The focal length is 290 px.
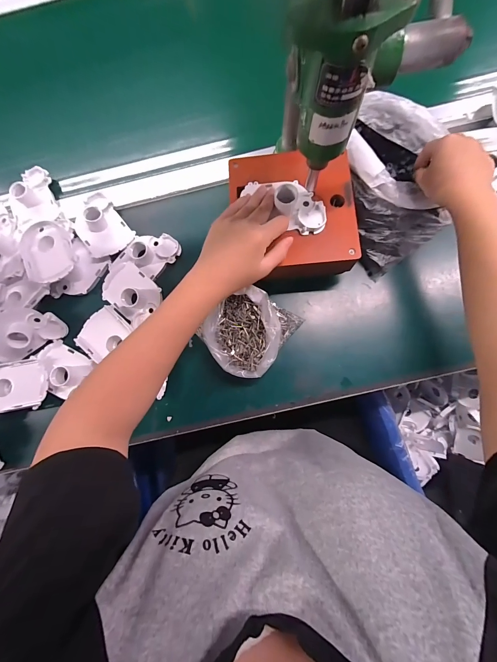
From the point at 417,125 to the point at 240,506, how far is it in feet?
1.68

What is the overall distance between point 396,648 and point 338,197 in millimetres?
399

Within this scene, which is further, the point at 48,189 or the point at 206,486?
the point at 48,189

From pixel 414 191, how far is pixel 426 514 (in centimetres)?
37.2

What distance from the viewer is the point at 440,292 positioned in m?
0.45

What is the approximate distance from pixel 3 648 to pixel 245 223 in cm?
35.0

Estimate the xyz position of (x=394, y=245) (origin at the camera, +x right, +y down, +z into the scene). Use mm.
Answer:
(194, -113, 384)

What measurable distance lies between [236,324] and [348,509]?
23.4 cm

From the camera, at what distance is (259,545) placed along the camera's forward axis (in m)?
0.24

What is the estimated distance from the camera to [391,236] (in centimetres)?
38.3

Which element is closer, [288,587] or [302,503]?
[288,587]

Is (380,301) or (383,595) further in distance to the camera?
(380,301)

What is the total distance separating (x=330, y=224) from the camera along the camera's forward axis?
13.91 inches

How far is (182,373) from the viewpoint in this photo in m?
0.40

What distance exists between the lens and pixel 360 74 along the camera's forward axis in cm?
18.5

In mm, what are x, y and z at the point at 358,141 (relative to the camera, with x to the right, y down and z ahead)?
(138, -237, 362)

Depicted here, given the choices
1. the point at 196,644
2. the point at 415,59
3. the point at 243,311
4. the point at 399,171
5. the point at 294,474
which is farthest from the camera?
the point at 399,171

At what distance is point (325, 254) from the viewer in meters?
0.35

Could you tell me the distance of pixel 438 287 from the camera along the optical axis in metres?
0.45

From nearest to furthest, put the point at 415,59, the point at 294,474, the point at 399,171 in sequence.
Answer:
1. the point at 415,59
2. the point at 294,474
3. the point at 399,171

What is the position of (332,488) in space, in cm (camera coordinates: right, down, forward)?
(8.0, 14.8, 27.3)

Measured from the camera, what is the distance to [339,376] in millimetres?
391

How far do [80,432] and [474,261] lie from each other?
43.2 cm
